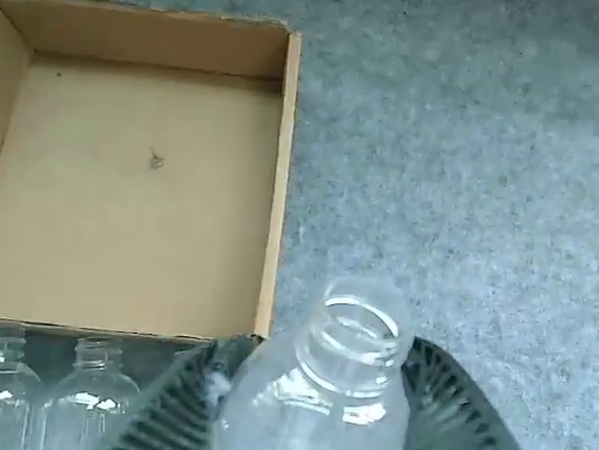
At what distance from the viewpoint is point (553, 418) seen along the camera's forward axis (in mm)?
248

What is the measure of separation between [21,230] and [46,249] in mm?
16

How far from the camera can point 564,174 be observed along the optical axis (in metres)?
0.292

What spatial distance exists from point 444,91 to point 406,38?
0.041 meters

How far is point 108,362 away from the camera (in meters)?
0.234

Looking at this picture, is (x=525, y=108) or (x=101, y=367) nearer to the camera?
(x=101, y=367)

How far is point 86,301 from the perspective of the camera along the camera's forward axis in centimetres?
26.1

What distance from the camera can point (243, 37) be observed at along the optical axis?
10.85 inches

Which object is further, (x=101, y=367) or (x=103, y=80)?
(x=103, y=80)

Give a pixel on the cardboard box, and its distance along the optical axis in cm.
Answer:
[280, 173], 24.1 cm

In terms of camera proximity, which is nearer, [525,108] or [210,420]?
[210,420]

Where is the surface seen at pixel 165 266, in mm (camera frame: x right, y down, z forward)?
(-66, 21, 268)

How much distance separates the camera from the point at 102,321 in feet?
0.847

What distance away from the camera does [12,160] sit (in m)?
0.284

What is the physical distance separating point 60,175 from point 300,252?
0.420 ft

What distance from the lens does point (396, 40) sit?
31.8 cm

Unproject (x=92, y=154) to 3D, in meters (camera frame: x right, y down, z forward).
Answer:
(-0.107, -0.036, 0.287)
